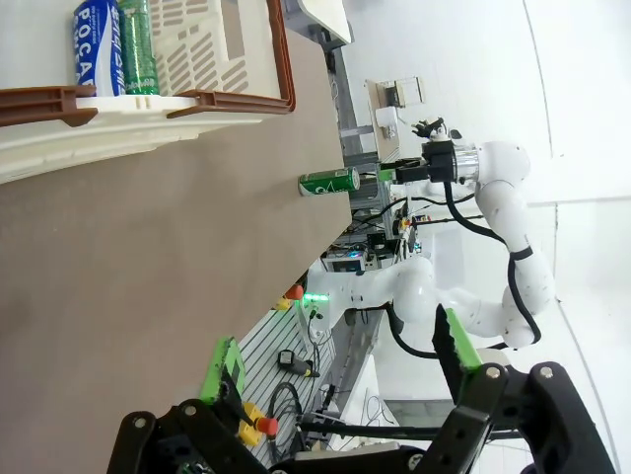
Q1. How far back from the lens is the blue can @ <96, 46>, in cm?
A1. 26.9 cm.

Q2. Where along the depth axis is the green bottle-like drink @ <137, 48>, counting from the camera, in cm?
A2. 32.2 cm.

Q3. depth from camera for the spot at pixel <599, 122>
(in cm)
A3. 308.2 cm.

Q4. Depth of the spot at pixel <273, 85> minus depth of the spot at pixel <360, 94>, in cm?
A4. -390.9 cm.

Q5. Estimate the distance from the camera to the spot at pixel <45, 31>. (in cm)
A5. 24.3 cm.

